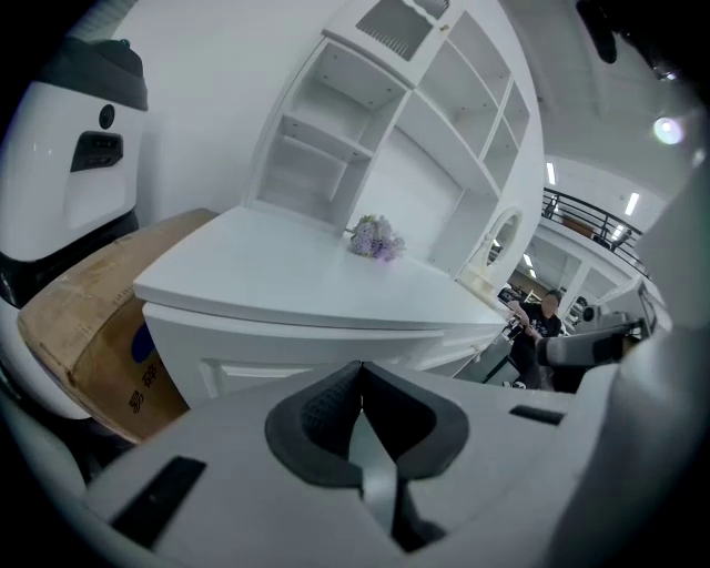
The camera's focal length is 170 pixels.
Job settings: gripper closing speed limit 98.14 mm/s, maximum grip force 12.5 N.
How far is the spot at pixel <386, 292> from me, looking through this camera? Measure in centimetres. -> Around 27.2 cm.
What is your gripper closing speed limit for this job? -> 98.14 mm/s
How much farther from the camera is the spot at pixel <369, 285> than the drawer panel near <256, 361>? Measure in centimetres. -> Around 13.2 cm.
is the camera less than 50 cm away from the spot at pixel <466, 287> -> No.
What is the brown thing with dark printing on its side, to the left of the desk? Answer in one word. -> Box
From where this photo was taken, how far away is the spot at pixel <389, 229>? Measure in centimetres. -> Around 43.1 cm.
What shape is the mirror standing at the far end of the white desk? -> The mirror is oval.
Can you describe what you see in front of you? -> A white desk with open shelves above it holds a bunch of purple flowers, with a cardboard box and a white machine to the left, a person in dark clothes to the right, and a gripper in the foreground.
